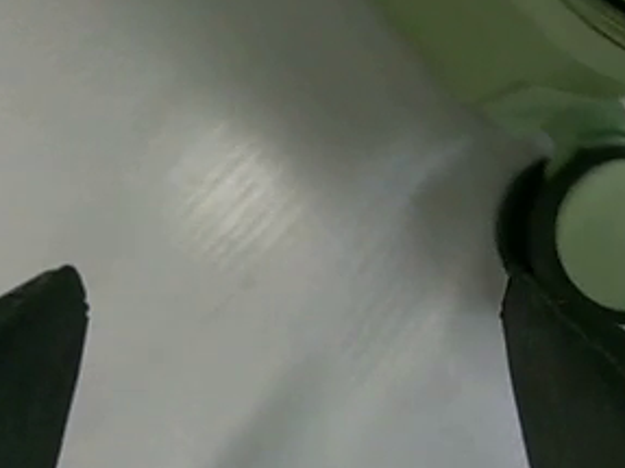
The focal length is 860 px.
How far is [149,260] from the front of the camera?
10.73 inches

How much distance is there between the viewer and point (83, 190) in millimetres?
271

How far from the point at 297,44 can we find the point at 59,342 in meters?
0.172

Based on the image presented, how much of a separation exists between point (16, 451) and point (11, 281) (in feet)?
0.503

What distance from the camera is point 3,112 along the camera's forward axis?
268 millimetres

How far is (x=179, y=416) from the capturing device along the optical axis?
27.0 centimetres

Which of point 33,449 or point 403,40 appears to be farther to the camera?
point 403,40

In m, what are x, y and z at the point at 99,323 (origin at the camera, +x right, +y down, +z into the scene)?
(-0.066, 0.027, 0.268)

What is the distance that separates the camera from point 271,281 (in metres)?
0.279

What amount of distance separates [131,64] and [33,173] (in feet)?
0.153

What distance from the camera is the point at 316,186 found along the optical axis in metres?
0.284

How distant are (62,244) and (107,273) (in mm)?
17

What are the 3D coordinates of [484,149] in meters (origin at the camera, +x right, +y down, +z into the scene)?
(0.060, -0.030, 0.296)

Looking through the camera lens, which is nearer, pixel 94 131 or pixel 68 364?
pixel 68 364

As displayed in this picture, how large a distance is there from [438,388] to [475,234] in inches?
2.11

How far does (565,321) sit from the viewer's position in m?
0.117

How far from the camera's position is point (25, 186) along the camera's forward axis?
268 millimetres

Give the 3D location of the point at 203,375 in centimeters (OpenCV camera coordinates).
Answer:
(-3.4, 4.4, 27.3)

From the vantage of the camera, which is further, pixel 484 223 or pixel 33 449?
pixel 484 223

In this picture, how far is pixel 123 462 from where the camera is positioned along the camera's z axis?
0.873ft

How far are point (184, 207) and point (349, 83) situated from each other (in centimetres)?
7.0
